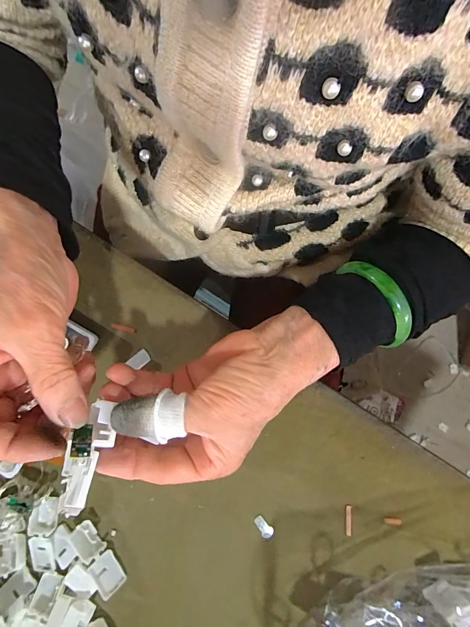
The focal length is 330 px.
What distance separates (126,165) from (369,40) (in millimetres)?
270

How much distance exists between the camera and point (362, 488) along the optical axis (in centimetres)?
25.8

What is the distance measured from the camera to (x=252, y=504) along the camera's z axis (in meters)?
0.261

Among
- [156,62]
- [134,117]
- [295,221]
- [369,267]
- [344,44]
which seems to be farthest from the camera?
[295,221]

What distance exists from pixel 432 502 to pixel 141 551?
0.753ft

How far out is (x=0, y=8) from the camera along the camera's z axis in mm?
212

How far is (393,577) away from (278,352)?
19.9 cm

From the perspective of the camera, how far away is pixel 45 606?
0.815 feet

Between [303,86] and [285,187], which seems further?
[285,187]

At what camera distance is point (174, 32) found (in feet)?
0.472

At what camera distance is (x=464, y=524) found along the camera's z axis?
252mm

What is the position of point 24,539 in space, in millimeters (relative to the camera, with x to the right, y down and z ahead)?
(-167, 179, 263)

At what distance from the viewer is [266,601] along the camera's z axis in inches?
9.92

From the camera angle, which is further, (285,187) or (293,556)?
(293,556)

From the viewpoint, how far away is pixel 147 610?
253mm

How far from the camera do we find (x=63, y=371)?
0.563 feet

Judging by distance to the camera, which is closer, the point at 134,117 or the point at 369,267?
the point at 134,117

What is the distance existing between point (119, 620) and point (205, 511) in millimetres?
98

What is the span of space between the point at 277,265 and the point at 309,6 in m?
0.212

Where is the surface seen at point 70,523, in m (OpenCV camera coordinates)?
(-0.130, 0.167, 0.262)

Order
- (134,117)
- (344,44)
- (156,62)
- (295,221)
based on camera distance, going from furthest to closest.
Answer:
(295,221)
(134,117)
(156,62)
(344,44)

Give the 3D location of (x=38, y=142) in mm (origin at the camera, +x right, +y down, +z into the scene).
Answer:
(-138, -120, 232)

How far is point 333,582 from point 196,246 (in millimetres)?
298
